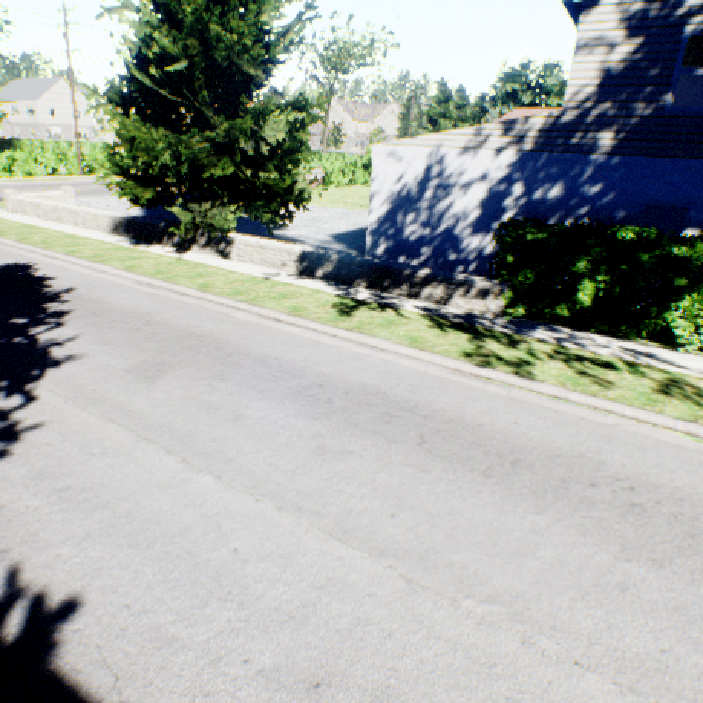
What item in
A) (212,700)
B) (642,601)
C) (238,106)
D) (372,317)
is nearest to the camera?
(212,700)

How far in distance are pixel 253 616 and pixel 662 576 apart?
11.7 ft

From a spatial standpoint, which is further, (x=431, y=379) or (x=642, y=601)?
(x=431, y=379)

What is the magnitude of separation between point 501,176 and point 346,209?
1490 cm

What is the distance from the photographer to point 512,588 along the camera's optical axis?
447cm

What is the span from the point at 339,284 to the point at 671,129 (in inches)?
324

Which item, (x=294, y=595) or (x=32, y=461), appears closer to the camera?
(x=294, y=595)

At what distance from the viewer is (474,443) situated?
6445 mm

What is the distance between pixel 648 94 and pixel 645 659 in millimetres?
11661

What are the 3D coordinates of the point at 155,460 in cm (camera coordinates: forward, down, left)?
(551, 121, 223)

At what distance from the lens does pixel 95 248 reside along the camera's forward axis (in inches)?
556

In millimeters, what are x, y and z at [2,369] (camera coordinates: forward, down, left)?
(7067, 274, 5301)

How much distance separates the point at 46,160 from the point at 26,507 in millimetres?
38476

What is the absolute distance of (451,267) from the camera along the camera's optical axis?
1461 centimetres

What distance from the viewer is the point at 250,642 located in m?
3.75

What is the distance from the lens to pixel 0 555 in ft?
13.6

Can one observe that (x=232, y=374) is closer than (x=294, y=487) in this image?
No

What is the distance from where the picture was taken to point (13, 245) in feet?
46.5

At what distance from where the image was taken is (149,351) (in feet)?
26.6

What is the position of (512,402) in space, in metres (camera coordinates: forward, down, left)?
(7.57, 0.71, -2.35)

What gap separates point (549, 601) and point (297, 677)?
216 cm

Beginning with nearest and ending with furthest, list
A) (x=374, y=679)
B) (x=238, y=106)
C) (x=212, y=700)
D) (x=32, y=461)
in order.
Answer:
(x=212, y=700), (x=374, y=679), (x=32, y=461), (x=238, y=106)

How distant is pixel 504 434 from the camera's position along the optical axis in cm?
672
